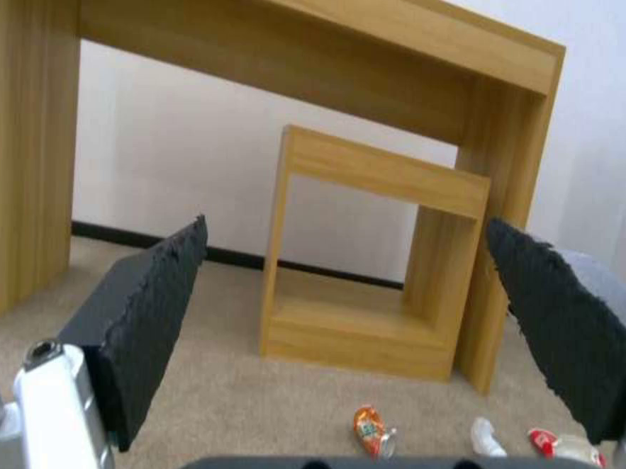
> Please give distance of the small wooden shelf at (362, 261) from the big wooden table at (320, 42). Give it in metres. Format: JSON
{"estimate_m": 0.76}
> Is the big wooden table at (320, 42) nearer than 0.8 metres to the camera or not? Format: JSON
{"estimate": false}
> Give the depth of the small wooden shelf at (362, 261) relative to the camera. Give it in metres. Format: JSON
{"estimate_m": 1.56}
> Is the point at (268, 118) in excess of 0.63 metres from the lens? Format: JSON
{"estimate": true}
> How far does the point at (367, 229) sit from the point at (541, 184), in metres? Format: JSON
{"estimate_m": 0.92}
> How far would I have to move to get from the point at (233, 325) to the point at (268, 118) in a straight line, in metres? Format: JSON
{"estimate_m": 0.70}
> From the camera's point of view, which is nearer: the point at (367, 229) or the point at (295, 373)? Format: JSON
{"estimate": "point at (295, 373)"}
> Does the point at (233, 325) fall at a range of less than 0.5 metres from the camera? Format: JSON
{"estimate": false}
